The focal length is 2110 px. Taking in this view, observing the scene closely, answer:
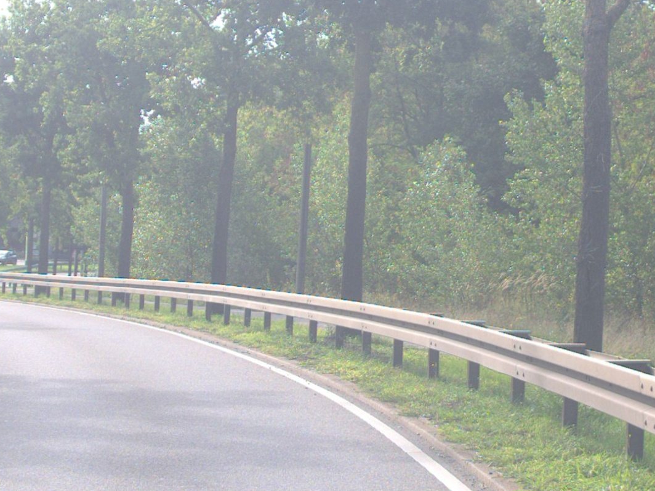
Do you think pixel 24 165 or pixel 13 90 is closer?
pixel 13 90

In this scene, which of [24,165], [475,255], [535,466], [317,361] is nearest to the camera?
[535,466]

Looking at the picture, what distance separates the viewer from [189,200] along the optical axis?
70.2m

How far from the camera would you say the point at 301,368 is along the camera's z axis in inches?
951

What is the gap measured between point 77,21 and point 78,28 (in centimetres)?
47

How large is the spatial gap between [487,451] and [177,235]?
5995 cm

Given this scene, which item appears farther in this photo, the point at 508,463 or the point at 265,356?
the point at 265,356

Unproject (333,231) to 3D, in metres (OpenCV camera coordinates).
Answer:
(0.19, -0.39, 59.38)

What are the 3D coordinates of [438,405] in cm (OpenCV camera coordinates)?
(93, 133, 1767)

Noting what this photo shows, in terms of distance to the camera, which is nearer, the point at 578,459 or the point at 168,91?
the point at 578,459

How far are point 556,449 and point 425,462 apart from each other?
1.00m

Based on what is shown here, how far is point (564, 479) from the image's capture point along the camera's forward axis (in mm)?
12270

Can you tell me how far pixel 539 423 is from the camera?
51.7ft

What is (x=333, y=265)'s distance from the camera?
194 feet

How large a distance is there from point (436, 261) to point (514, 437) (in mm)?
34871

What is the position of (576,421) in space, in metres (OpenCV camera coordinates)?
(1.83, 1.28, 15.44)

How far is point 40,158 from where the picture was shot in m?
62.8

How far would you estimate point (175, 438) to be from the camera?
16.0 meters

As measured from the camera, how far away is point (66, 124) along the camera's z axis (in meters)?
63.9

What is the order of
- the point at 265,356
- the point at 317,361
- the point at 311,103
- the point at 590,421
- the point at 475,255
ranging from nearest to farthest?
the point at 590,421 < the point at 317,361 < the point at 265,356 < the point at 311,103 < the point at 475,255

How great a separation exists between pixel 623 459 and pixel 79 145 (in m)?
52.1

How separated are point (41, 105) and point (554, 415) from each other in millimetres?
48507

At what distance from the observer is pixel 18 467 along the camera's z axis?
46.6 feet
